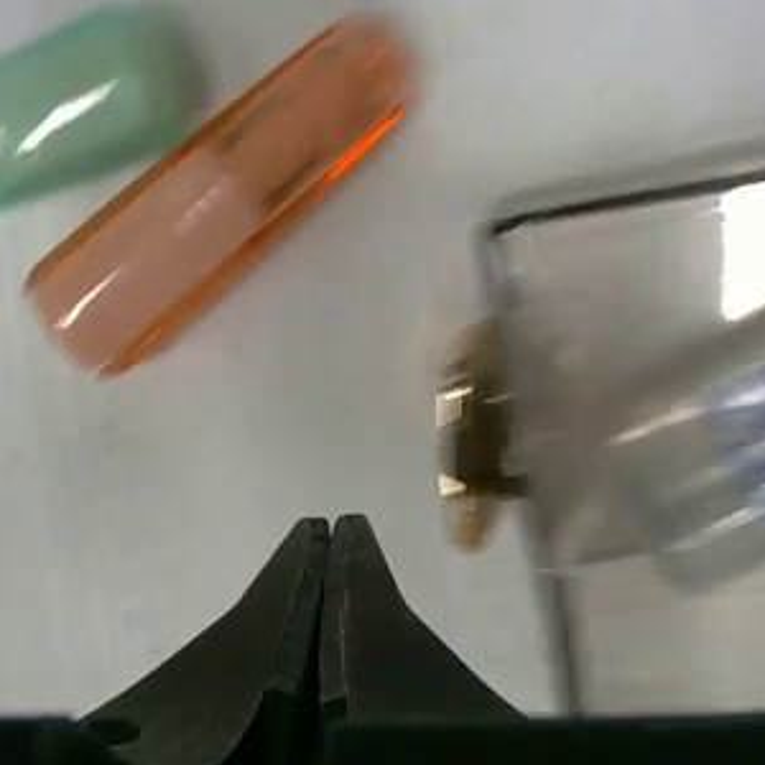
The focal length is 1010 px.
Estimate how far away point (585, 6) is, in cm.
18.6
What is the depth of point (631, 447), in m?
0.206
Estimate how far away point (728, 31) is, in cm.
18.5
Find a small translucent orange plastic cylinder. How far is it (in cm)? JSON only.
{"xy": [169, 246], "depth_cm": 19.2}
